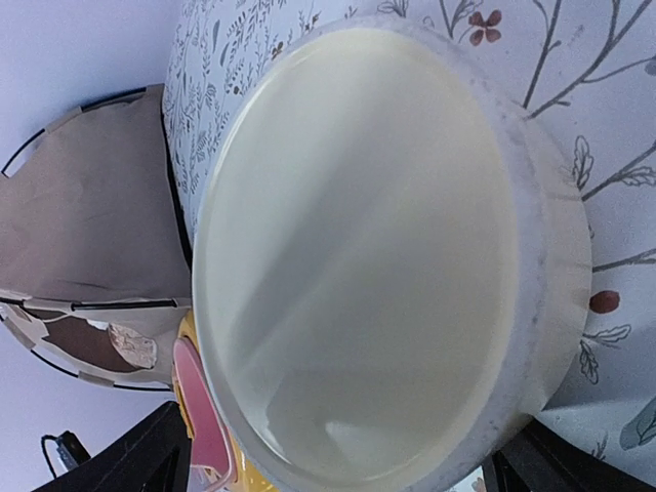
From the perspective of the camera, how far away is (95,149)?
1.355 ft

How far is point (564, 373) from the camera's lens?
0.073m

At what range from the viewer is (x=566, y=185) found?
68 mm

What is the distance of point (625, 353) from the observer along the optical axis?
0.199 feet

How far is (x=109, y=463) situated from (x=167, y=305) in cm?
29.8

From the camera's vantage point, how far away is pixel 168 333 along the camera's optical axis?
0.397 meters

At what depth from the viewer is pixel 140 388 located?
0.579 metres

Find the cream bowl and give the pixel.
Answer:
(359,256)

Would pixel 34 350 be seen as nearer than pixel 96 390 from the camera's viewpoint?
Yes

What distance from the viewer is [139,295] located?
326 millimetres

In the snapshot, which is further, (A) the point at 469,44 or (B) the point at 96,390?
(B) the point at 96,390

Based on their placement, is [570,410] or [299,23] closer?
[570,410]

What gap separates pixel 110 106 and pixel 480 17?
564mm

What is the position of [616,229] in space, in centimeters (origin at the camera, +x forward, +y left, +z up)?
(6.2, -6.6, 0.3)

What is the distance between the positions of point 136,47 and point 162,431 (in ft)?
1.783

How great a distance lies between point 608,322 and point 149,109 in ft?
1.940

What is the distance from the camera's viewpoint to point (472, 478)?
0.101 metres

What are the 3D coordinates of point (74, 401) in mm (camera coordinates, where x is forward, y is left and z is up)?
(696, 683, -421)
